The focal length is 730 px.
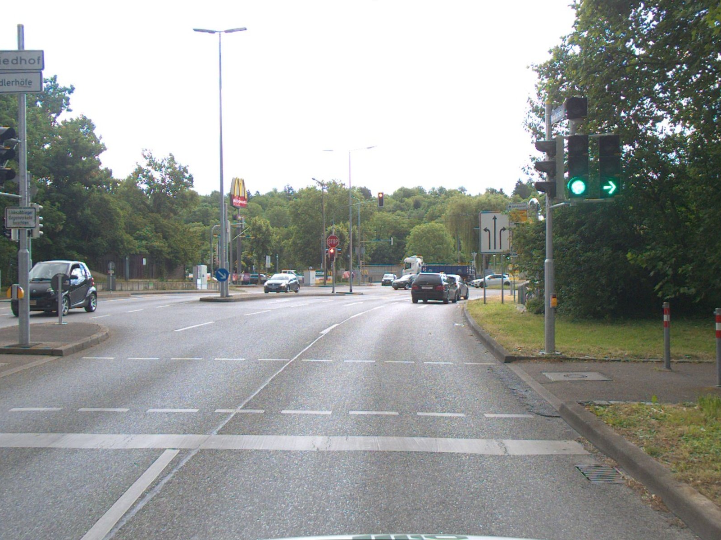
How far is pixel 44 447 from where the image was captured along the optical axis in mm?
6093

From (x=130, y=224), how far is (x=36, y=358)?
4241 centimetres

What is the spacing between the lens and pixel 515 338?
47.5 ft

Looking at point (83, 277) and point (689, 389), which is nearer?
point (689, 389)

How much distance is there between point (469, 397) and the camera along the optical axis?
8.71 meters

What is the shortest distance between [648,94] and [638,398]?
586 inches

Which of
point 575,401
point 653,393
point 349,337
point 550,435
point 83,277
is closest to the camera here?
point 550,435

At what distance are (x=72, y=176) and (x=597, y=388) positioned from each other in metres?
42.7

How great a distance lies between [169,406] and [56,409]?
114cm

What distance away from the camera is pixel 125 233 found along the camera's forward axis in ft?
160

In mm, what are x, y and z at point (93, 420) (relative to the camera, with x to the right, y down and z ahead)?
(-2622, 1411, 7212)

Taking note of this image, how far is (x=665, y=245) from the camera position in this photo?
20329 millimetres

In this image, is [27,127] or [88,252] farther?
[88,252]

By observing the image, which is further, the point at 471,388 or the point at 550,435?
the point at 471,388

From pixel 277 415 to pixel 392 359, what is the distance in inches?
183

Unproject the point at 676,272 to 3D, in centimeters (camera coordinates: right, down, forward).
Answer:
(884, 6, 2025)

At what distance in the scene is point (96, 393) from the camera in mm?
8710

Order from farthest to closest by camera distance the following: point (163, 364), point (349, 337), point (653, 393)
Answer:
point (349, 337) > point (163, 364) > point (653, 393)

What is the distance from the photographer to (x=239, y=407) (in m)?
7.89

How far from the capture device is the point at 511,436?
6635 millimetres

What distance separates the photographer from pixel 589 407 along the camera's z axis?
729cm

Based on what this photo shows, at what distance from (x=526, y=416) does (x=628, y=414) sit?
107cm

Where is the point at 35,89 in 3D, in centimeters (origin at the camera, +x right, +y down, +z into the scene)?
(-527, -280, 1188)
